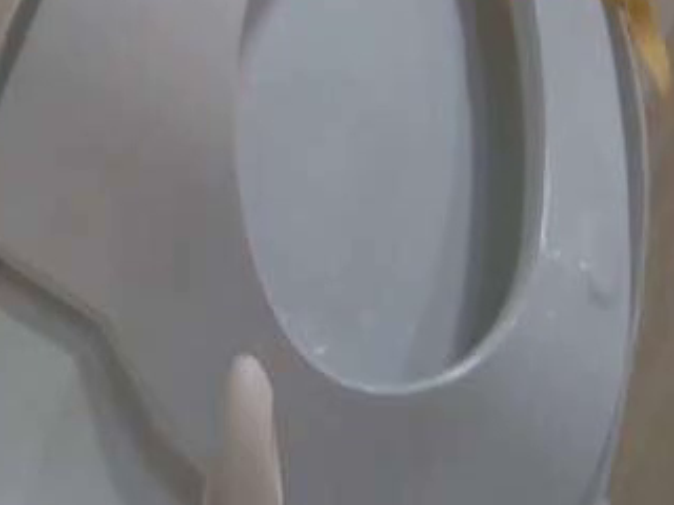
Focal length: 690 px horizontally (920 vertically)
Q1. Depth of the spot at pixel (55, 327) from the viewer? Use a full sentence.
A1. Along the camera's viewing axis, the spot at pixel (55, 327) is 323 mm out.

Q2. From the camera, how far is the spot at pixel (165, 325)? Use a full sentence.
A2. The depth of the spot at pixel (165, 325) is 334 mm.

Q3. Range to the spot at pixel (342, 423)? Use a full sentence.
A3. In camera coordinates, the spot at pixel (342, 423) has a depth of 364 mm.

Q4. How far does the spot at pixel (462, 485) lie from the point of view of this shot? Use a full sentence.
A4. The spot at pixel (462, 485) has a depth from the camera of 389 mm.

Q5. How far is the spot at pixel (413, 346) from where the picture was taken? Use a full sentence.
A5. Along the camera's viewing axis, the spot at pixel (413, 346) is 474 mm out.

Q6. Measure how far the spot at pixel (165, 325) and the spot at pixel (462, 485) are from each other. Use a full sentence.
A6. distance from the spot at pixel (165, 325) to the spot at pixel (462, 485) is roughly 179 mm

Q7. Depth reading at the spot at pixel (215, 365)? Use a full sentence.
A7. In camera coordinates, the spot at pixel (215, 365) has a depth of 345 mm.

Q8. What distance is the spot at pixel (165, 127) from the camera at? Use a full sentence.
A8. Judging by eye, the spot at pixel (165, 127) is 319 mm from the camera.

